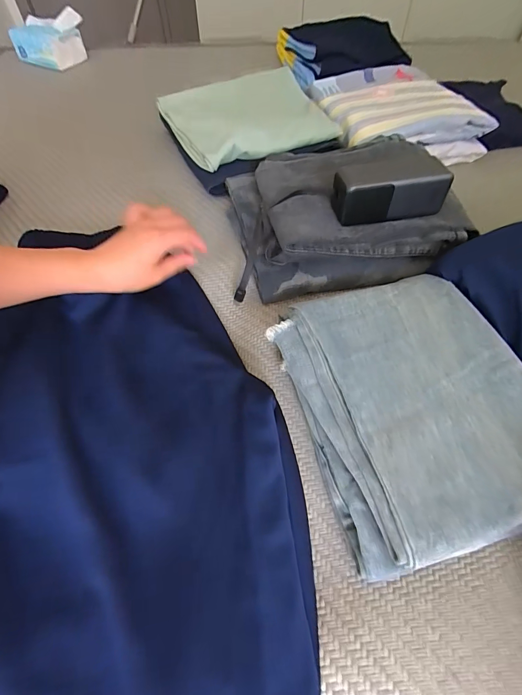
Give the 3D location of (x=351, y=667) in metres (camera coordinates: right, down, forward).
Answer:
(0.064, 0.228, 0.252)

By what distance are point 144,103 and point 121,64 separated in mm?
99

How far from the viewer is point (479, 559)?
29.3 cm

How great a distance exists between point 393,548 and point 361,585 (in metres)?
0.05

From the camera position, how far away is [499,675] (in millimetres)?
250

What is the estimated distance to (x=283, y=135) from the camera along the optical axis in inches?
23.24

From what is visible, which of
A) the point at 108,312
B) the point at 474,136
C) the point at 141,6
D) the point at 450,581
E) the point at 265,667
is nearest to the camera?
the point at 265,667

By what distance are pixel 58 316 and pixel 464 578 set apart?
0.47m

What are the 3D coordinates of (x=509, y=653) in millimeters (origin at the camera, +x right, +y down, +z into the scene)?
(180, 222, 257)

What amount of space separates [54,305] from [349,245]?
353 mm

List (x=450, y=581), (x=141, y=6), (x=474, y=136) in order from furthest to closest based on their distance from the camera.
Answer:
(x=141, y=6), (x=474, y=136), (x=450, y=581)

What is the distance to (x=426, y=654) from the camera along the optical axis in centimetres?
25.7

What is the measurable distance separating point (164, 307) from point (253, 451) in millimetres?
195

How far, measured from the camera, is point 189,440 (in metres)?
0.32

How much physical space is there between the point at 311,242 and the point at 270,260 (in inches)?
2.09

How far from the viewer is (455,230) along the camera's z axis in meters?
0.44

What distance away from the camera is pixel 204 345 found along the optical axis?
382 mm

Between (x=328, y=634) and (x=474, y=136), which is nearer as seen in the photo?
(x=328, y=634)

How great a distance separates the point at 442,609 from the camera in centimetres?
27.3

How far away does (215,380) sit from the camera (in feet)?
1.14

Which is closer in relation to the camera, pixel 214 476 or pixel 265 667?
pixel 265 667

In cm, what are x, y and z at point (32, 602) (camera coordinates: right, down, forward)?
(-17.7, 19.8, 27.6)
